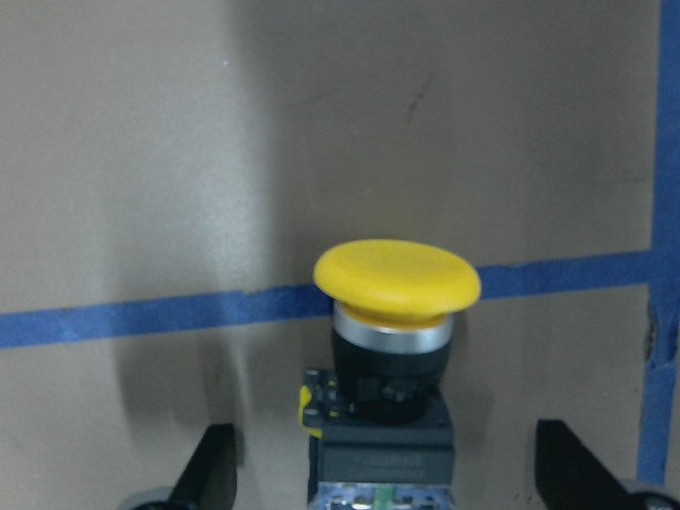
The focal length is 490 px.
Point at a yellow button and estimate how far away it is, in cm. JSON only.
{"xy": [393, 281], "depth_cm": 11.0}
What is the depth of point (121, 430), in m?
0.144
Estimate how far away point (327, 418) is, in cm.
12.1
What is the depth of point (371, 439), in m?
0.120
